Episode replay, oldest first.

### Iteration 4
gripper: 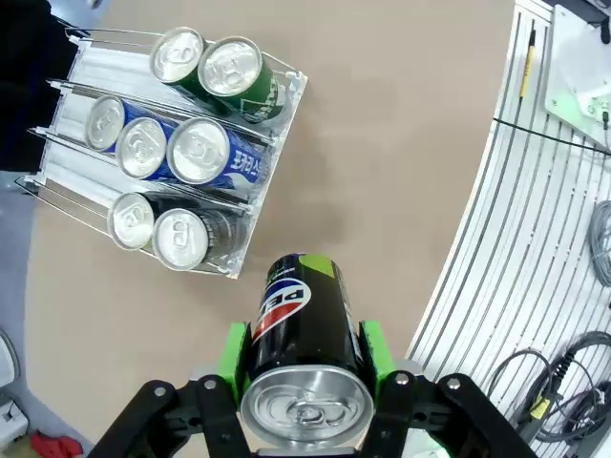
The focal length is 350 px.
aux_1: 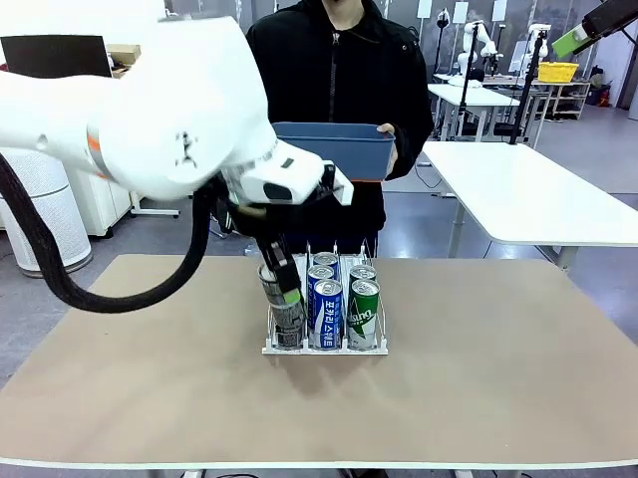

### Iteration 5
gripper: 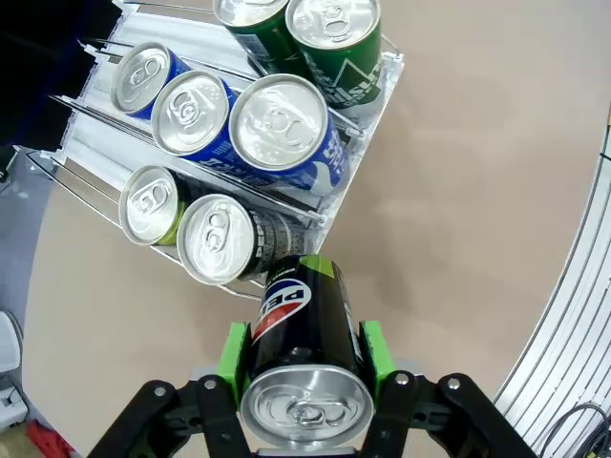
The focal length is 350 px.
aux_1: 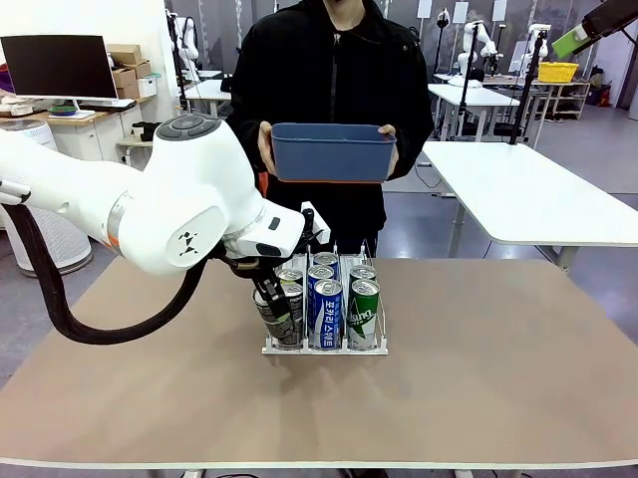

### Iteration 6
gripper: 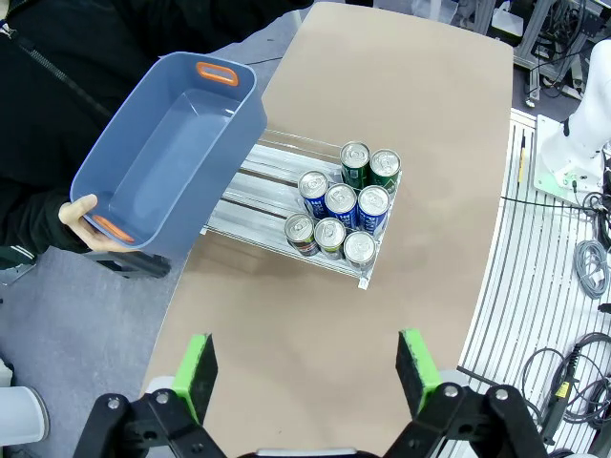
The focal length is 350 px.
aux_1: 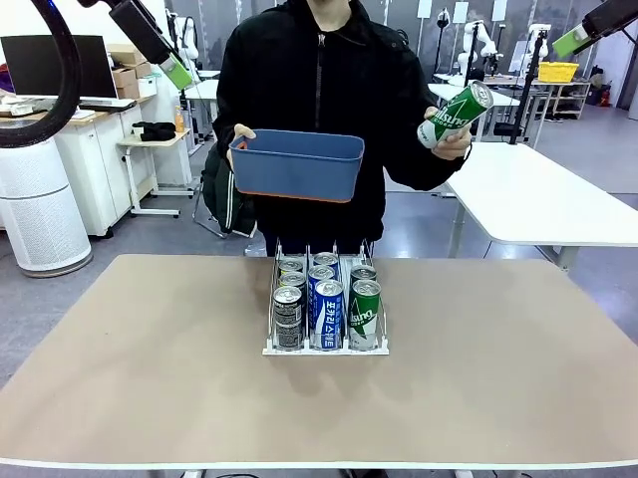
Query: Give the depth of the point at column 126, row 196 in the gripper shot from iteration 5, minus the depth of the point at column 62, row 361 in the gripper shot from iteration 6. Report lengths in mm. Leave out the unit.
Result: -1416
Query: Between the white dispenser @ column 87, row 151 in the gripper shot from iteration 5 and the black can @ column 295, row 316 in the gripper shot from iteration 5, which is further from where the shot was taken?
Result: white dispenser
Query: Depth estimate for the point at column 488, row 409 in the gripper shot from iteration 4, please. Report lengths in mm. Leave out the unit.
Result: 83
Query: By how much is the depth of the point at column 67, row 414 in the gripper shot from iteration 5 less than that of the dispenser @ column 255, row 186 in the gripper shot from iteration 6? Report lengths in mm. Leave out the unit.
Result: 341
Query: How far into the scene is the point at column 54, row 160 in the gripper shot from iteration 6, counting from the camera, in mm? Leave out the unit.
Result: 509
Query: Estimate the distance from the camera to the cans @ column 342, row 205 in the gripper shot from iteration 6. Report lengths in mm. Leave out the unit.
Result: 546
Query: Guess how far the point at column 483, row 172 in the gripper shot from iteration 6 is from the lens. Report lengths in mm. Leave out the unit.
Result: 667
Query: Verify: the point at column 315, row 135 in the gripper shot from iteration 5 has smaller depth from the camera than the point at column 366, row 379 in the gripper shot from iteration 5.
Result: No.
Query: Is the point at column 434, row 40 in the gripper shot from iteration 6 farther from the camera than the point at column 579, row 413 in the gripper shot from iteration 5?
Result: Yes.
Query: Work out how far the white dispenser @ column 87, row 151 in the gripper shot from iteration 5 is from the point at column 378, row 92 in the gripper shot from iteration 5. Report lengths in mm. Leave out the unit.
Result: 351
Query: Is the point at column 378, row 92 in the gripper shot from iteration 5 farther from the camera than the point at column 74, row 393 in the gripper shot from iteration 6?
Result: No.
